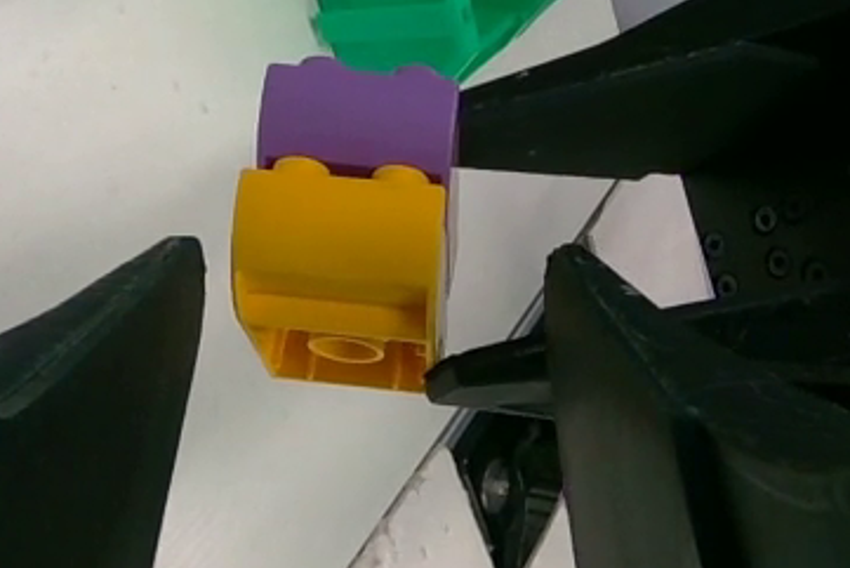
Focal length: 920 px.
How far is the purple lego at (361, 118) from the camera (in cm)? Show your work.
True size ≈ 3.0 cm
Edges: (262, 109), (454, 128)
Size in the image = sqrt((454 - 262)^2 + (128 - 109)^2) = 193 px
Distance = focal length * true size / size in the image = 920 * 3.0 / 193 = 14.3 cm
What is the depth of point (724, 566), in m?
0.07
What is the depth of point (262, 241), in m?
0.14
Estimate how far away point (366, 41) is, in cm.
40.0
